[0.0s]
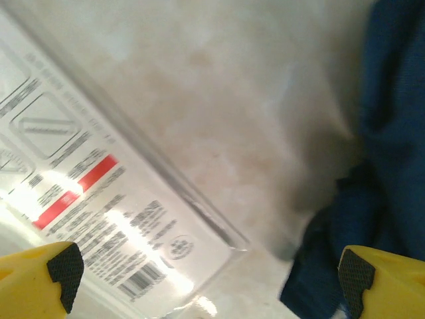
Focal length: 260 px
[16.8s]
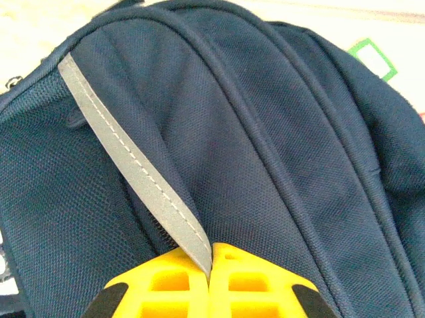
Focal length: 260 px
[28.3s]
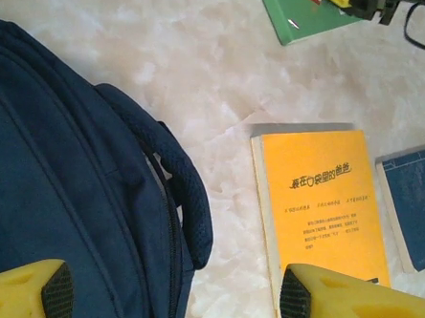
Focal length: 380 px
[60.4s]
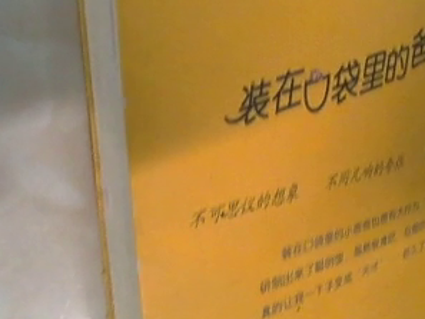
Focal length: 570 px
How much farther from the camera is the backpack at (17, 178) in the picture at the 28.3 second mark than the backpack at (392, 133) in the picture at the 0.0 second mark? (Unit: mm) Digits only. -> 93
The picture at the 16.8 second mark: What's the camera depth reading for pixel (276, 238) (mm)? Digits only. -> 96
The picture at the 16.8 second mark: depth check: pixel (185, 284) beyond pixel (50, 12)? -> No.
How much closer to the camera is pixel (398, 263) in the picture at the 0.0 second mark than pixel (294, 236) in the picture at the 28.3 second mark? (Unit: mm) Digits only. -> 292
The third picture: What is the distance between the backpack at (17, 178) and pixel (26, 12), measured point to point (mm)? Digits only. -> 158
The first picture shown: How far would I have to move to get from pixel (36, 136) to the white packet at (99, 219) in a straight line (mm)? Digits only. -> 57
